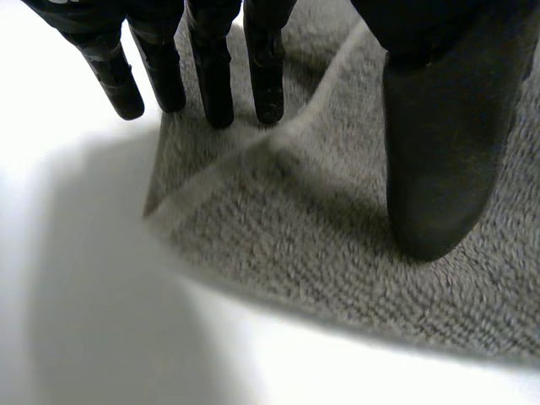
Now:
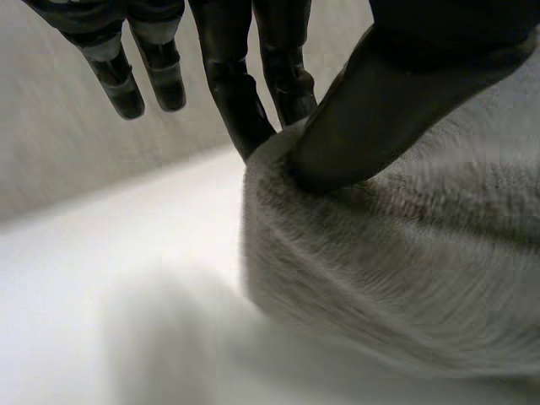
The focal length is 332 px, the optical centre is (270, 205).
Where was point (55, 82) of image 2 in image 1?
out of view
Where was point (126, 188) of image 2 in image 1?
out of view
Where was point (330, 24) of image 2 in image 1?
out of view
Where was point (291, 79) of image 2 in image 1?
moved
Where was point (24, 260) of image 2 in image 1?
out of view
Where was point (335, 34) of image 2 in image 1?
out of view
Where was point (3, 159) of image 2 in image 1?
out of view
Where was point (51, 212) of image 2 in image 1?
out of view
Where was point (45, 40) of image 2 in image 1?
out of view
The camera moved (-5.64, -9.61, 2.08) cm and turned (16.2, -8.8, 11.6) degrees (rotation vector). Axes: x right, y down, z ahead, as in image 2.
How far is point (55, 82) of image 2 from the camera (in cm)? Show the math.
Same point in image 1: out of view, so can't triangulate
Depth by eye ≈ 51.4 cm
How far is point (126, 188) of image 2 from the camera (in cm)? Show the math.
Same point in image 1: out of view, so can't triangulate
Depth by eye ≈ 61.6 cm
